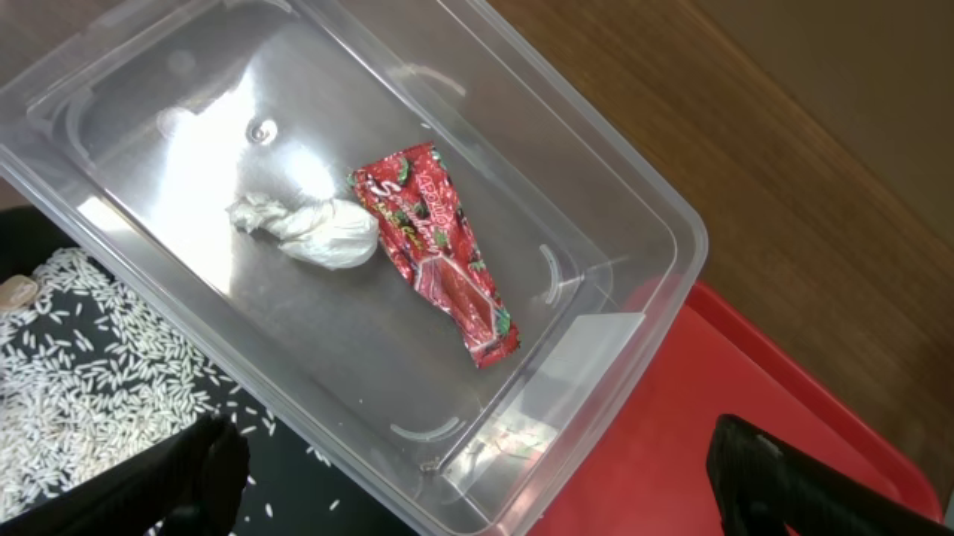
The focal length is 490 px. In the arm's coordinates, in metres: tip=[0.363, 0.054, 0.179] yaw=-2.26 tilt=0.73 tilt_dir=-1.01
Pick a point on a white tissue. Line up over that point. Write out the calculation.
White tissue: pixel (306, 231)
Spot straight below the gripper: (384, 402)
Offset right in the image ≈ -0.046 m
Offset up in the image ≈ 0.086 m
Image right, in the arm's axes = (cos(yaw), sin(yaw)) = (cos(-2.26), sin(-2.26)) = (-0.636, -0.772)
Image up, in the arm's axes = (-sin(yaw), cos(yaw)) = (0.772, -0.636)
Move = offset right * image right + offset up * image up = -0.046 * (-0.636, -0.772) + 0.086 * (0.772, -0.636) = (0.096, -0.019) m
New position = tip + move = (0.363, 0.054) + (0.096, -0.019) = (0.459, 0.035) m
Distance to move = sqrt(0.096^2 + (-0.019)^2) = 0.098 m
Lined up to begin with (within 0.02 m)? 0.098 >= 0.02, so no
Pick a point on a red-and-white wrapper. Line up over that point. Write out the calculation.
Red-and-white wrapper: pixel (440, 244)
Spot straight below the gripper: (384, 402)
Offset right in the image ≈ 0.026 m
Offset up in the image ≈ 0.091 m
Image right, in the arm's axes = (cos(yaw), sin(yaw)) = (cos(-2.26), sin(-2.26)) = (-0.636, -0.772)
Image up, in the arm's axes = (-sin(yaw), cos(yaw)) = (0.772, -0.636)
Move = offset right * image right + offset up * image up = 0.026 * (-0.636, -0.772) + 0.091 * (0.772, -0.636) = (0.054, -0.078) m
New position = tip + move = (0.363, 0.054) + (0.054, -0.078) = (0.417, -0.024) m
Distance to move = sqrt(0.054^2 + (-0.078)^2) = 0.095 m
Lined up to begin with (within 0.02 m)? 0.095 >= 0.02, so no
